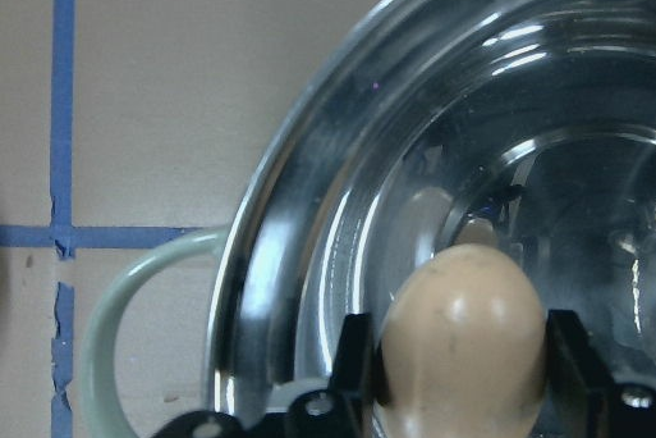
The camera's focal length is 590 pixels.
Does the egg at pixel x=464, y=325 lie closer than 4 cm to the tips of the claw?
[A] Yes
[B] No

A

